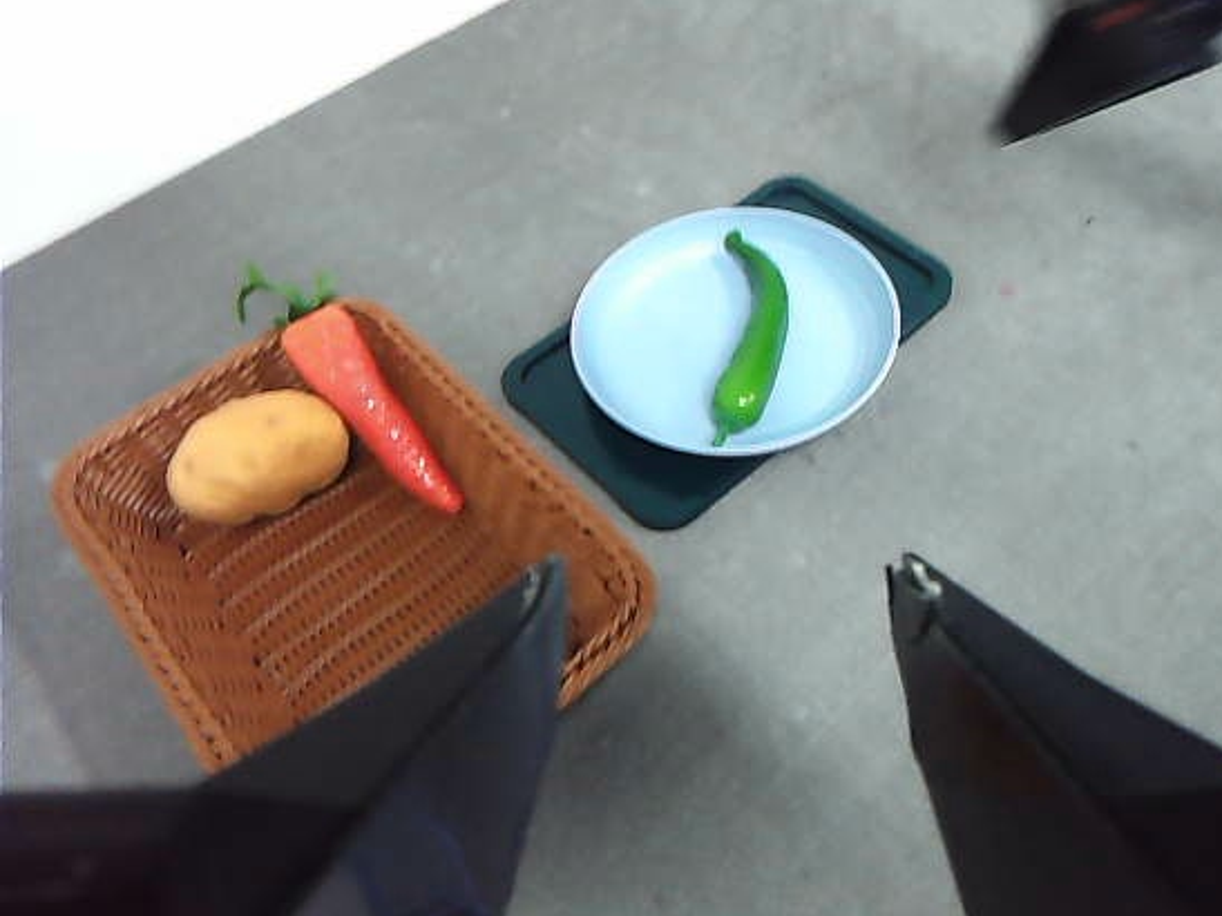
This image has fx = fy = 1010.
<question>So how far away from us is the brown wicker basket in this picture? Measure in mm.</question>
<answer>528</answer>
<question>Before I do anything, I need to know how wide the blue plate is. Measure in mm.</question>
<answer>203</answer>
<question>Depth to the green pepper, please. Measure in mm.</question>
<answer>598</answer>
